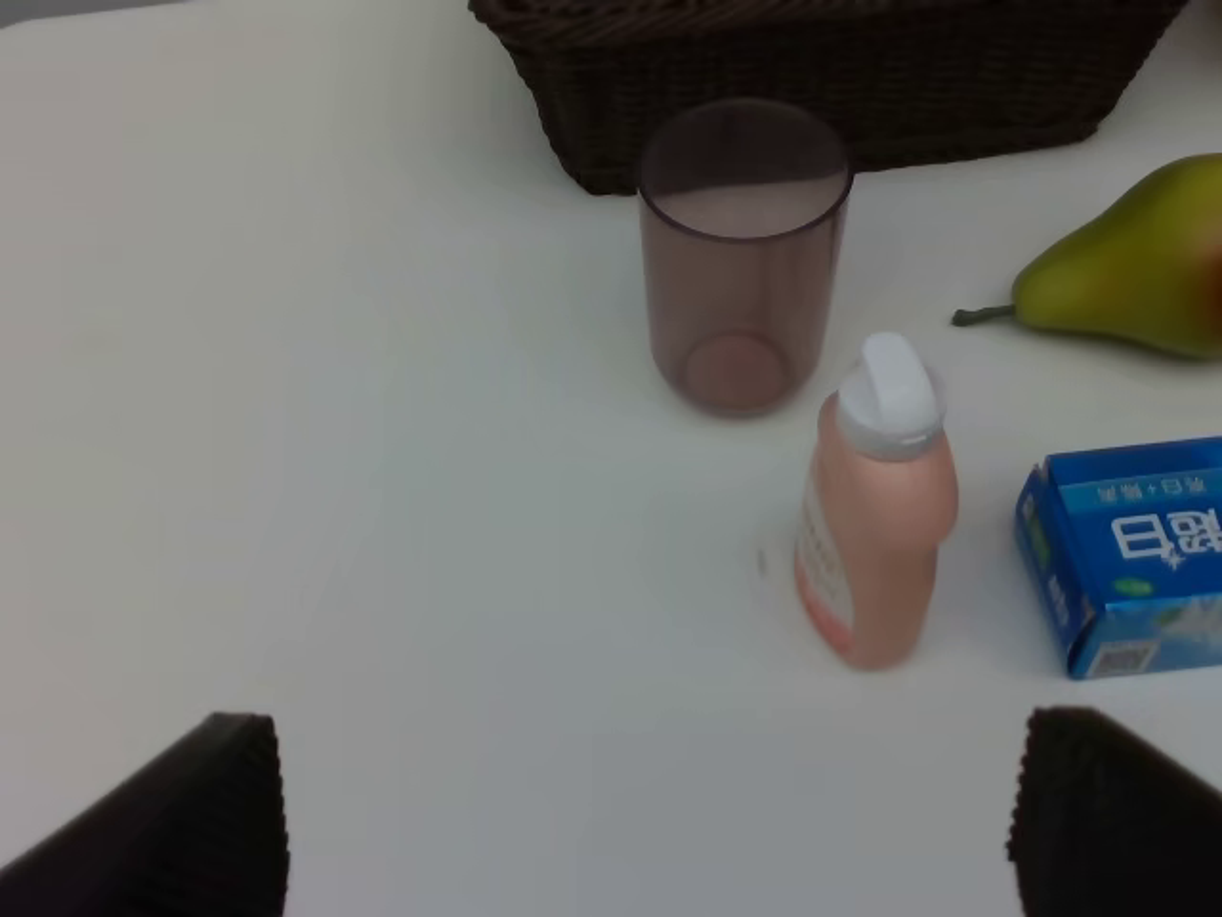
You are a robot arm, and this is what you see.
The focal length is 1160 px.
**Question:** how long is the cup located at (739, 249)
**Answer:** 9 cm

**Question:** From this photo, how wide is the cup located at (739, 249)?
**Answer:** 5 cm

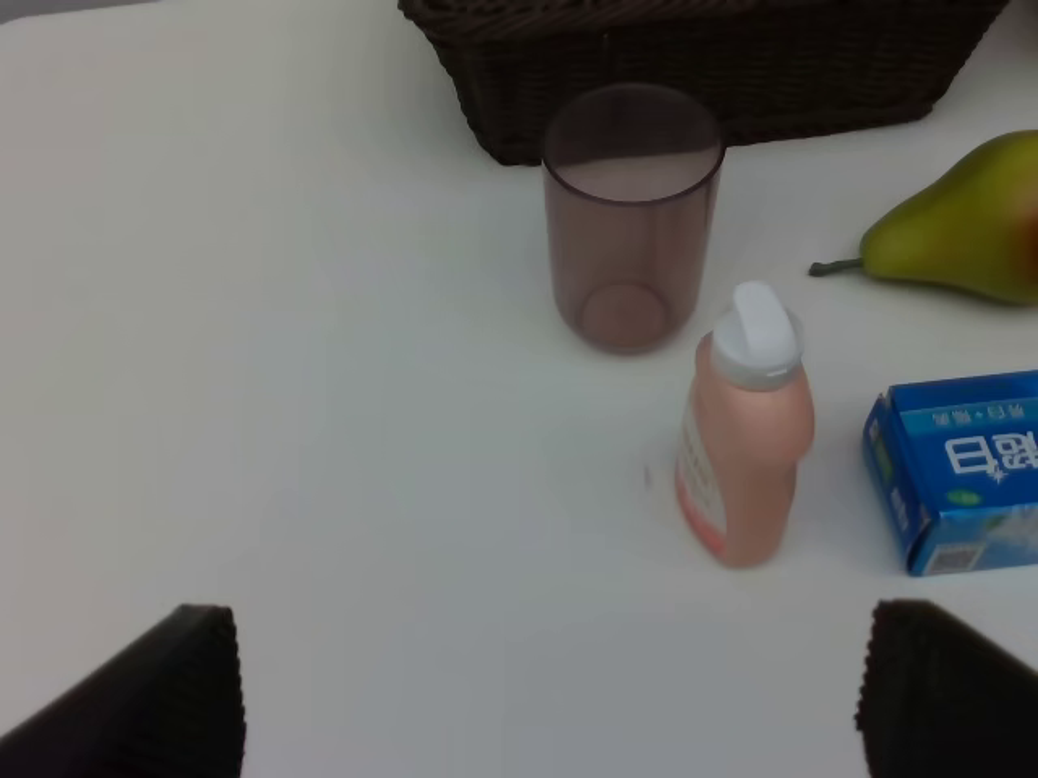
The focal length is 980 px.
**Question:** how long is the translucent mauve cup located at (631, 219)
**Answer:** 9 cm

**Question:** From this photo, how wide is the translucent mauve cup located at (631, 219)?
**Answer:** 5 cm

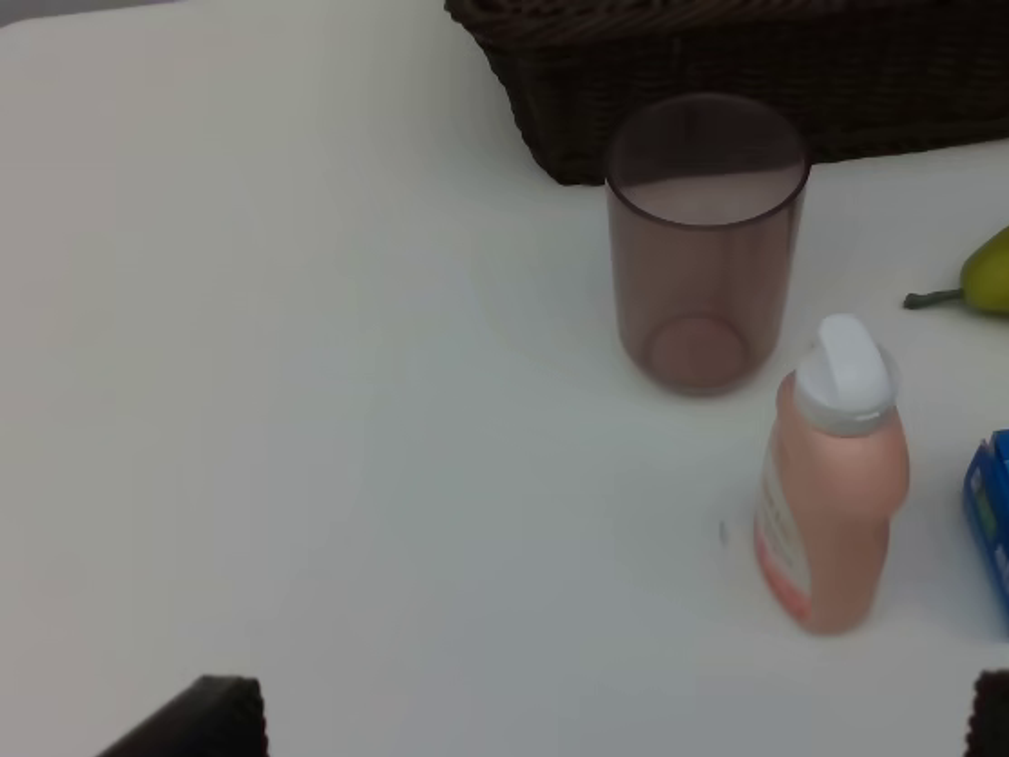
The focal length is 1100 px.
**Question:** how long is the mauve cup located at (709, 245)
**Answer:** 9 cm

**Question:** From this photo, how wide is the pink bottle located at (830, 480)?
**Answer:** 4 cm

